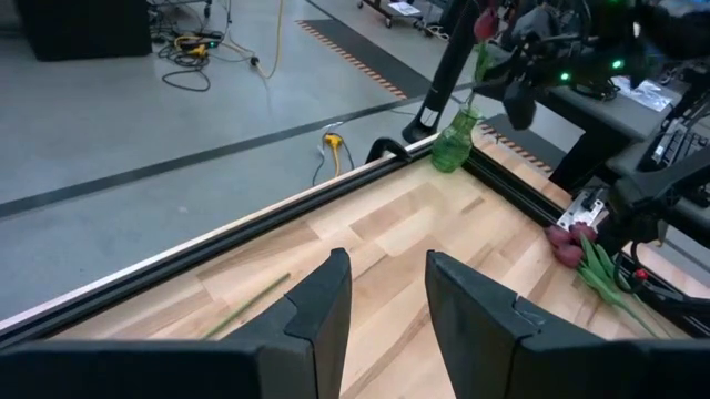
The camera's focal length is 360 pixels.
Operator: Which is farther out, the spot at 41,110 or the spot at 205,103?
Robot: the spot at 205,103
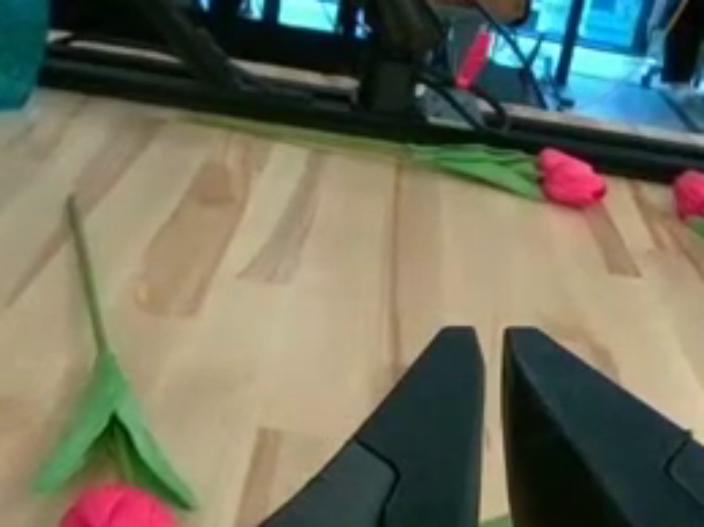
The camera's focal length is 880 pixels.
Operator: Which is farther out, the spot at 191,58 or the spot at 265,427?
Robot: the spot at 191,58
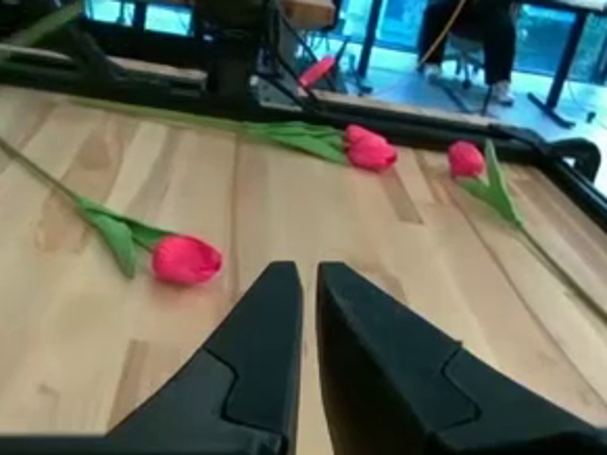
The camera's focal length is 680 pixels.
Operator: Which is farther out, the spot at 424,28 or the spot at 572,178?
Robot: the spot at 424,28
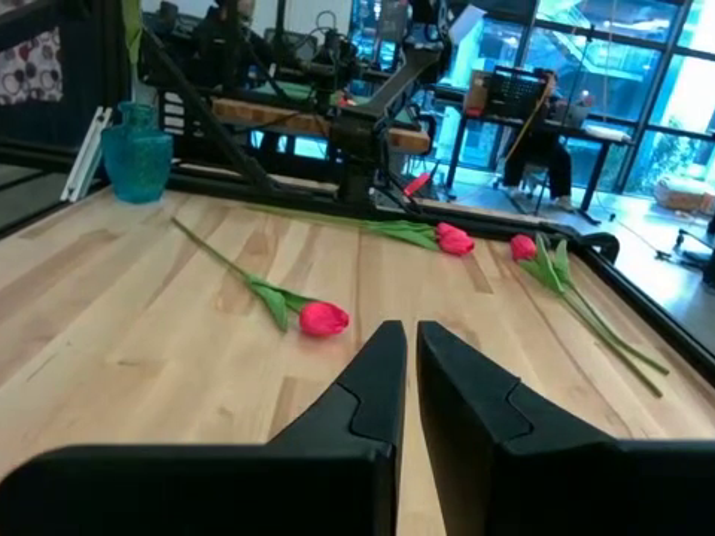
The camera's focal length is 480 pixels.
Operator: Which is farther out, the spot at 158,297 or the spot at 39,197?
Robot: the spot at 39,197
